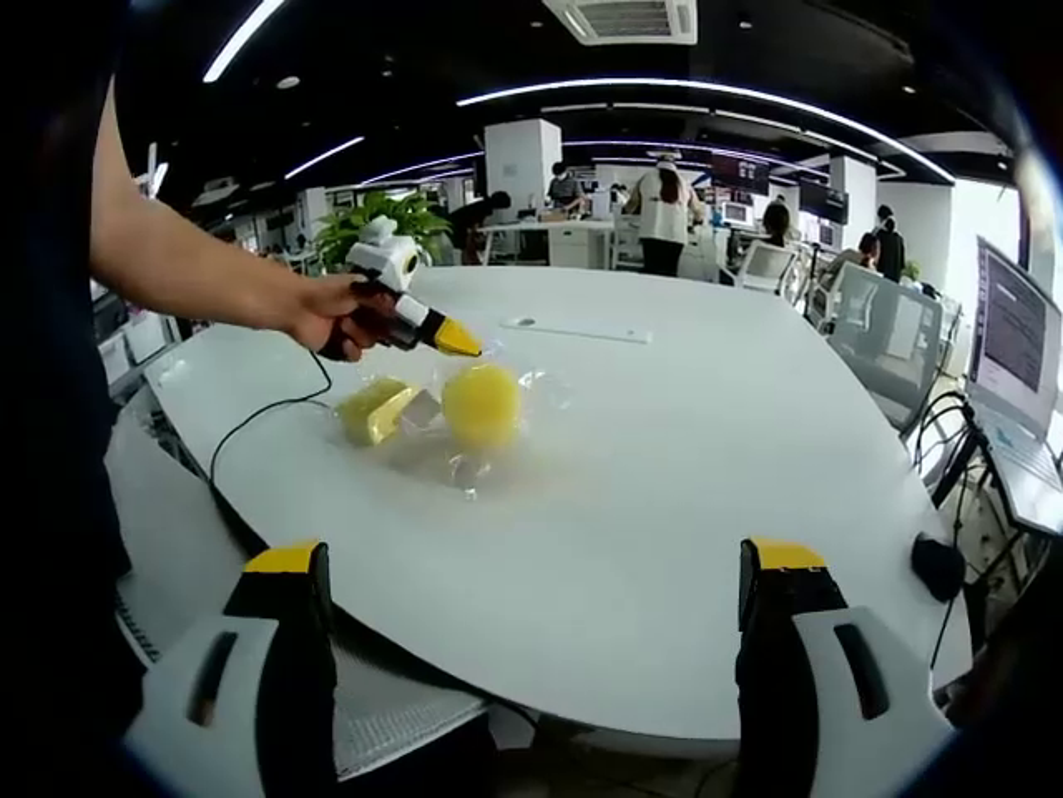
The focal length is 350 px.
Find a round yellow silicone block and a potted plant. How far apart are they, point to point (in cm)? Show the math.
Round yellow silicone block: pixel (482, 398), depth ≈ 33.1 cm
Potted plant: pixel (411, 215), depth ≈ 78.5 cm
Offset in the image plane ≈ 53.7 cm
Depth offset = 78.5 - 33.1 = 45.4 cm
Distance = √(offset in the image plane² + depth offset²) = √(53.7² + 45.4²) = 70.3 cm
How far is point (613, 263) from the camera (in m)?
3.176
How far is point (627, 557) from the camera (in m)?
0.245
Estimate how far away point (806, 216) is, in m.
2.222
